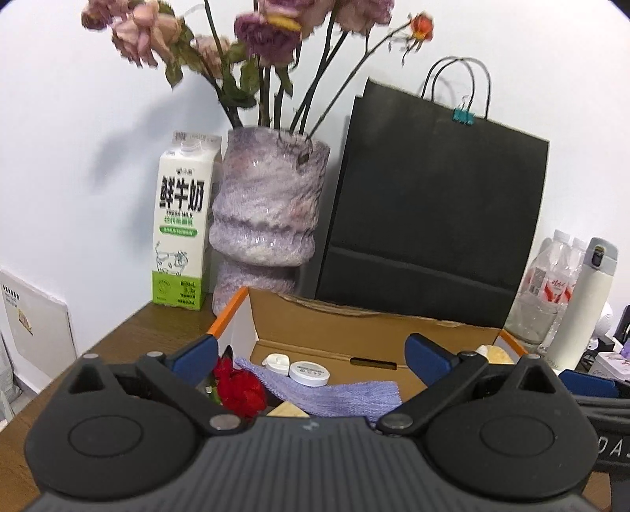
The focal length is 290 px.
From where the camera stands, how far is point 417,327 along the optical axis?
0.32m

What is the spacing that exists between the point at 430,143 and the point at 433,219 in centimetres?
8.9

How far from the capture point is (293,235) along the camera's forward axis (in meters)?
0.33

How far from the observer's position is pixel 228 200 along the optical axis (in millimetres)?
311

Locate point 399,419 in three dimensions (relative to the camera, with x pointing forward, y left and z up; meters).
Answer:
(0.061, -0.021, -0.037)

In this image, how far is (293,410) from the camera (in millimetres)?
173

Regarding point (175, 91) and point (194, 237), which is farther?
point (175, 91)

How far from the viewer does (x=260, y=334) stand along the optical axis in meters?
0.33

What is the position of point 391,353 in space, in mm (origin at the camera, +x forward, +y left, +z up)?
(334, -96, -108)

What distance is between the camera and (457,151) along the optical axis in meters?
0.30

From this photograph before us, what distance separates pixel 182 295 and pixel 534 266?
22.64 inches

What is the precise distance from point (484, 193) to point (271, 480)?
1.167 ft

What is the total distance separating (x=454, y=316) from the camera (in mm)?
334

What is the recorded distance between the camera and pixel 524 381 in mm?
74

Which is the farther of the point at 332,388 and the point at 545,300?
the point at 545,300

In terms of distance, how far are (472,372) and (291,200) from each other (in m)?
0.26

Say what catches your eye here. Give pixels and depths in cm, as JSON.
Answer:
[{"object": "purple cloth", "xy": [335, 394], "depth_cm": 24.9}]
